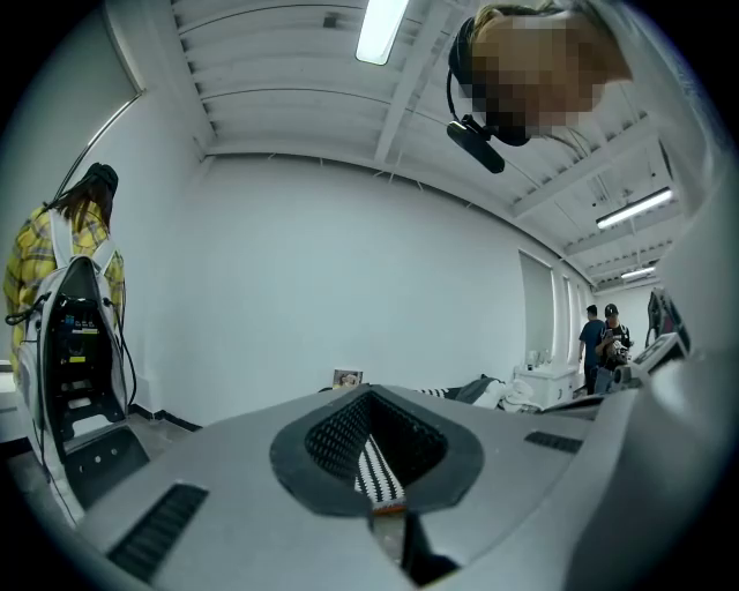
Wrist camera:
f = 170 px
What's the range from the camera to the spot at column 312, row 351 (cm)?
The spot at column 312, row 351 is at a depth of 120.5 cm.
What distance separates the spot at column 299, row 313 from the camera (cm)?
The camera sees the spot at column 299, row 313 at a depth of 122.3 cm.
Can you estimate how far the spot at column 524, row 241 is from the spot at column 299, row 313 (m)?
Between the spot at column 299, row 313 and the spot at column 524, row 241, the distance is 3.047 m.
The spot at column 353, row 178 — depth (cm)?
Measured from the camera, the spot at column 353, row 178 is 149.3 cm away.
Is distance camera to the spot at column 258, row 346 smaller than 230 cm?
Yes.
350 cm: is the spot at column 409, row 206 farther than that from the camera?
No.
